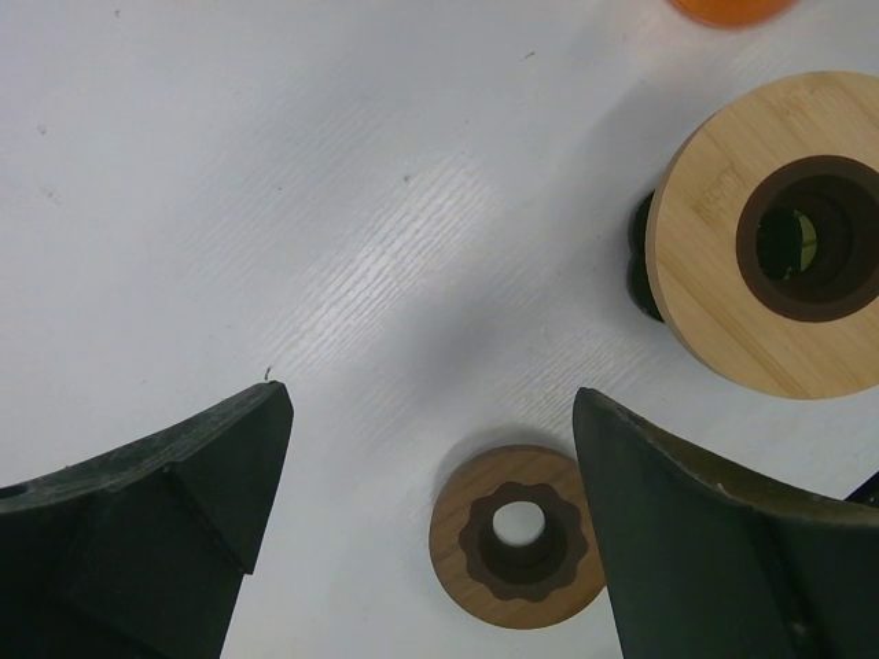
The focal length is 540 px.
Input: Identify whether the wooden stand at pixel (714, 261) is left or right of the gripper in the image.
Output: The side of the gripper that the wooden stand at pixel (714, 261) is on is the right.
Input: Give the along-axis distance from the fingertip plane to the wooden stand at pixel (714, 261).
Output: Looking down the gripper's axis, the fingertips are behind the wooden stand at pixel (714, 261) by 6.6 centimetres.
